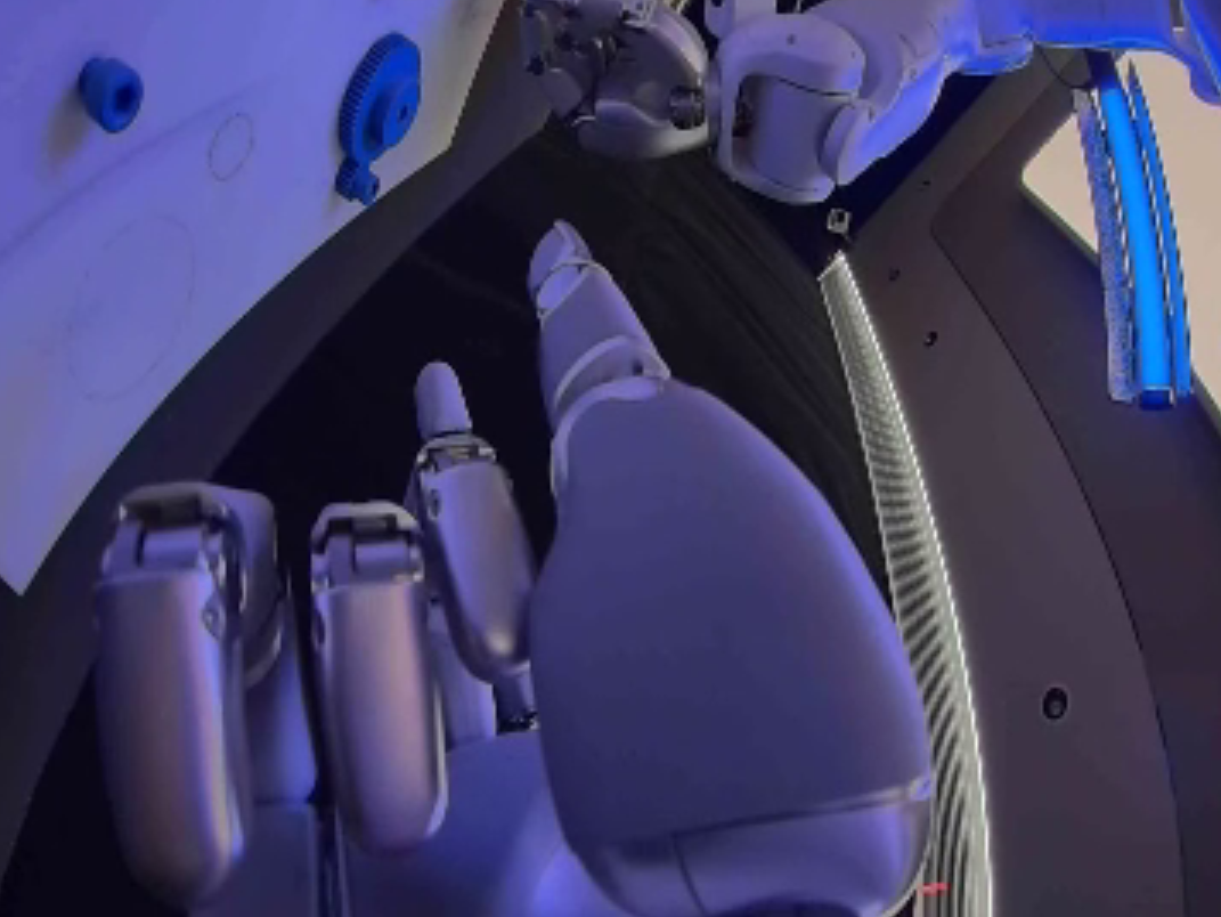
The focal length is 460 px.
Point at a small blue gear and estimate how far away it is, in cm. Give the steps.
Position in the image: (384, 97)
Edge pixels: (345, 192), (406, 40)
Size in the image = √((406 - 345)² + (192 - 40)²) = 164 px
True size ≈ 7.6 cm
Distance from the camera = focal length × true size / size in the image = 460 × 7.6 / 164 = 21.3 cm
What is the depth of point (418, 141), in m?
0.312
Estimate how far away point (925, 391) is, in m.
1.648
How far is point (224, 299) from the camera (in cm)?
18.3
